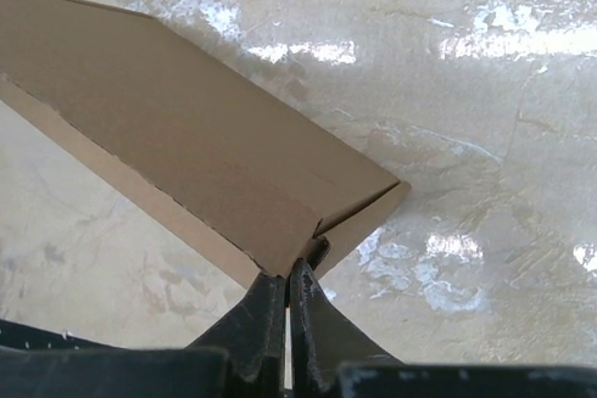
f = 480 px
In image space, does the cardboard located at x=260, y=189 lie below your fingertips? no
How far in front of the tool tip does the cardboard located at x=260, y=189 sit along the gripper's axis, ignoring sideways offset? 27 mm
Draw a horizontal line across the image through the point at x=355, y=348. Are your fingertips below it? no
